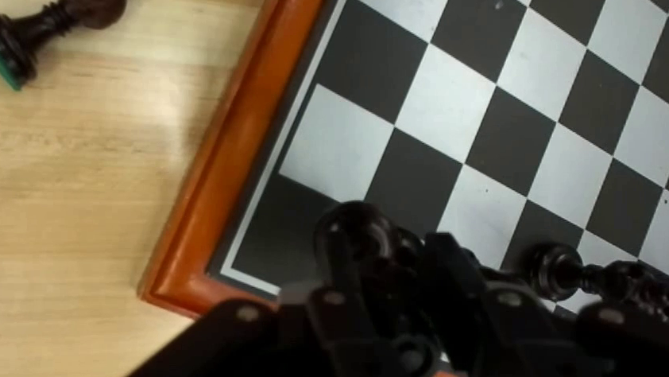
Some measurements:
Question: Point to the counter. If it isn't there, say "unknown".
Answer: 14,242

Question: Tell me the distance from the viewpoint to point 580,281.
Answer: 10.5 inches

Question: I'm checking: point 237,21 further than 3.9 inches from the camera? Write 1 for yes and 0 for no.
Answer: 1

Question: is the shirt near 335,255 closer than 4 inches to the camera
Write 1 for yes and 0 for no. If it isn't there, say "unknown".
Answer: unknown

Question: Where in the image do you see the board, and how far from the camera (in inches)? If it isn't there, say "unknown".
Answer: 228,155, 8.8 inches

